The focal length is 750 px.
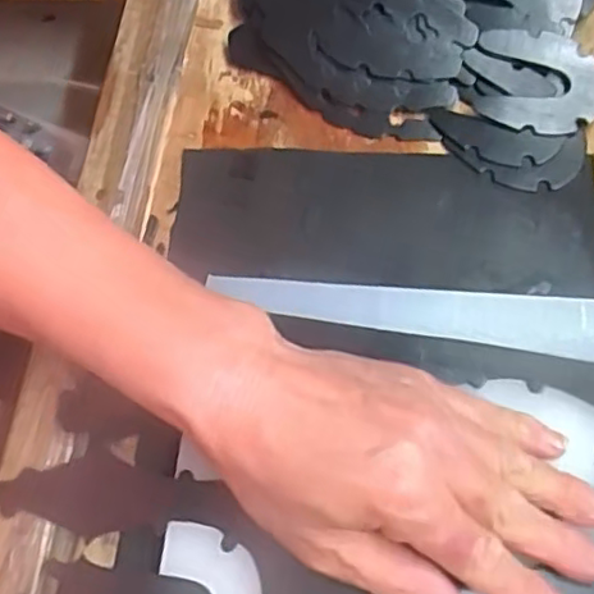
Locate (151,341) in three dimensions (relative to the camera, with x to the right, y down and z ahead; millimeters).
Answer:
(-57, 17, 306)

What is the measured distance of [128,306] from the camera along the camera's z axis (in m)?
0.311

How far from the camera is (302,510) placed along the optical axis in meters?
0.293

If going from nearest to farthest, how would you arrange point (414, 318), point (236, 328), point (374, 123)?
point (236, 328) → point (414, 318) → point (374, 123)

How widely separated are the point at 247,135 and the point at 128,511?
218 mm

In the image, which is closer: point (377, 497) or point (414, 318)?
point (377, 497)

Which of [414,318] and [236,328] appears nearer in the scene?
[236,328]

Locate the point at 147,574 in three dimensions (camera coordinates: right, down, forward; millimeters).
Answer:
(-61, 114, 336)

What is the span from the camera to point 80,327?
1.018 feet

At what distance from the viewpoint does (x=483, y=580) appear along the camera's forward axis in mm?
299

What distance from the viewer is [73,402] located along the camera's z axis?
358 mm

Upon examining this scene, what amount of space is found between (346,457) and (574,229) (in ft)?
0.642

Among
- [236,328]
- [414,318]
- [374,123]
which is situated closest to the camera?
[236,328]

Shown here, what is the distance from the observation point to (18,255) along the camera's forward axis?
31.2cm

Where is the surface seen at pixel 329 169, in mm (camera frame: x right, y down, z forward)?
(19, -73, 425)

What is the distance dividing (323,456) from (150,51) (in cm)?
27.9

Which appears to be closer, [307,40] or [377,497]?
[377,497]

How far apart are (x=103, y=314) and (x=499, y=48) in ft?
0.910

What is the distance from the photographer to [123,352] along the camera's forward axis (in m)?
0.307

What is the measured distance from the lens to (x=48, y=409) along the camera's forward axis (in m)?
0.369

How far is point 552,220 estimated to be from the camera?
0.401m

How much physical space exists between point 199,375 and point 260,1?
25.7 centimetres

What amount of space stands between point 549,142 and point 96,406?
27.7cm
